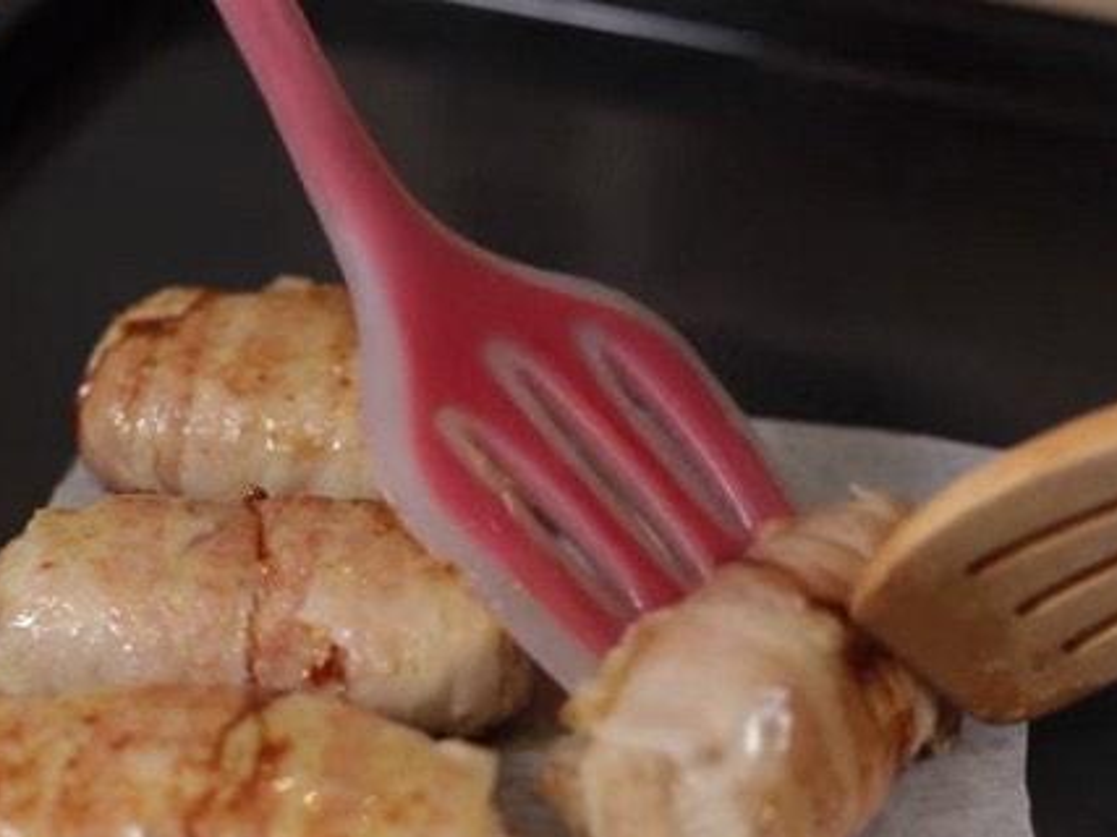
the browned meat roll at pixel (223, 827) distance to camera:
473 millimetres
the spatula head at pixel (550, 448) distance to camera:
515 millimetres
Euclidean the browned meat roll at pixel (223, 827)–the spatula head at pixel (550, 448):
83 millimetres
